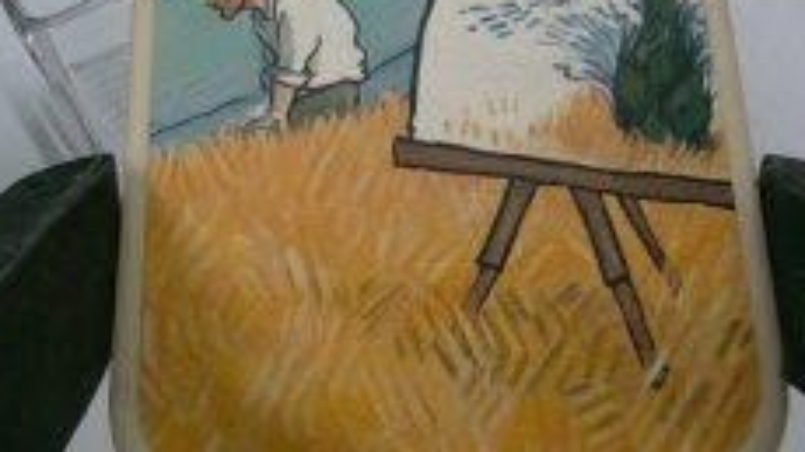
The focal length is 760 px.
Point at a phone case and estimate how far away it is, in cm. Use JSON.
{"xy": [446, 338], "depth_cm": 8.4}
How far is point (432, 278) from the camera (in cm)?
8.5
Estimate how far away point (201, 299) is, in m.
0.086
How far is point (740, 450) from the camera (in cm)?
8.0
